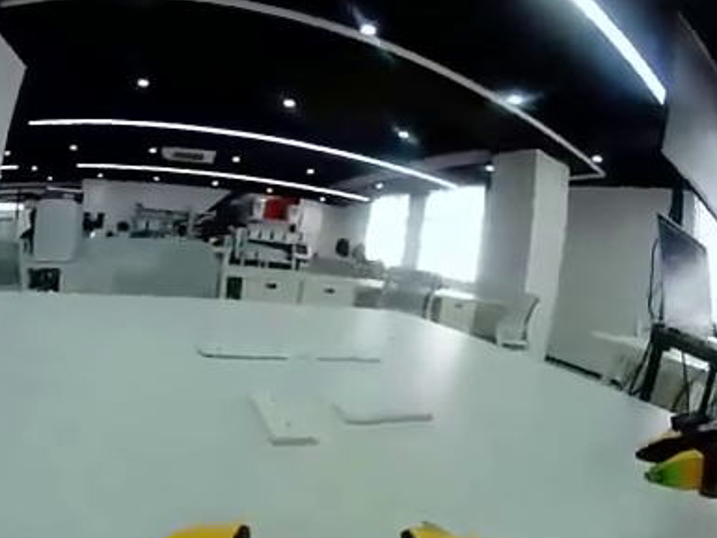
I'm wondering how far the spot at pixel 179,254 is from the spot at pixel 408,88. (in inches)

about 129.8 inches

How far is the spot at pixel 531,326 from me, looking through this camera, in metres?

about 4.111 metres

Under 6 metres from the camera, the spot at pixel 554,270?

yes

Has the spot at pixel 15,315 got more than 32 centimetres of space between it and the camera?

yes

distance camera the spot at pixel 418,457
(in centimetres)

about 30.8 centimetres

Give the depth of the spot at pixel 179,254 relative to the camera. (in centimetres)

about 119.2 centimetres

